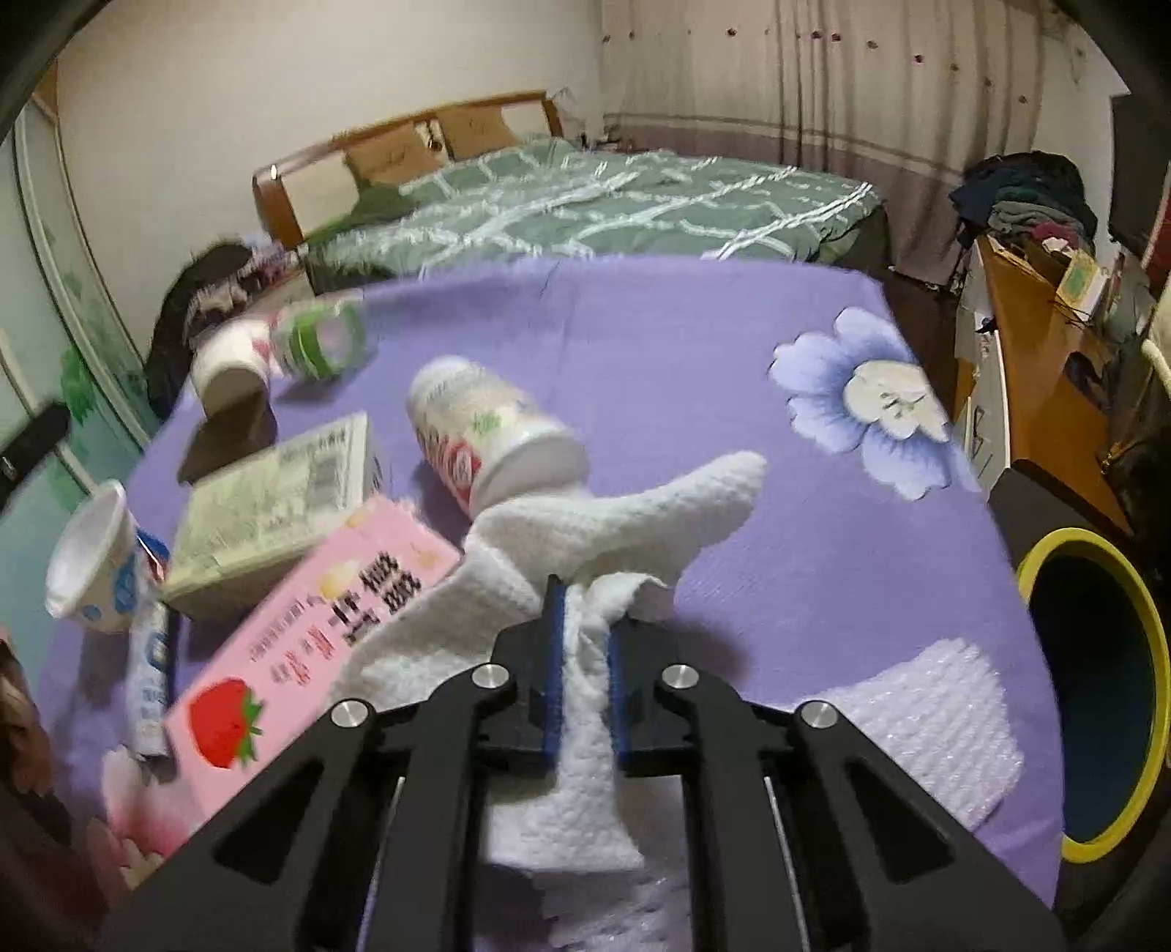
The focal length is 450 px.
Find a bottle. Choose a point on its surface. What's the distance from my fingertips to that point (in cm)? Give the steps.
Where the fingertips would meet: pixel (584, 603), depth ≈ 12.9 cm
Bottle: pixel (481, 431), depth ≈ 14.8 cm
Ahead = object depth − fingertip depth = 14.8 − 12.9 = 1.9 cm
Right of the fingertips ≈ -3.4 cm
Down from the fingertips ≈ -5.2 cm
Distance = √(ahead² + right² + down²) = √(1.9² + (-3.4)² + (-5.2)²) = 6.5 cm
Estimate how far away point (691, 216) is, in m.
0.949
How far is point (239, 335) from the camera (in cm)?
26.1
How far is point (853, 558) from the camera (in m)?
0.145
